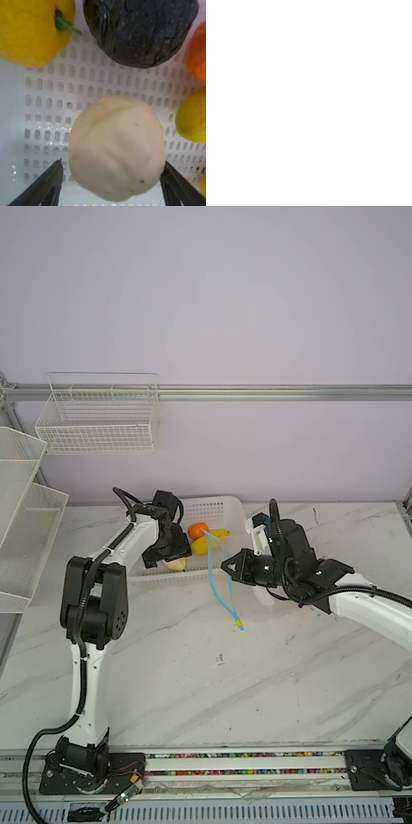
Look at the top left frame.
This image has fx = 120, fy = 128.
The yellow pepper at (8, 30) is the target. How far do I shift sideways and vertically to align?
0.046 metres to the left, 0.091 metres up
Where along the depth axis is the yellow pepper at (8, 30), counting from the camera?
0.052 metres
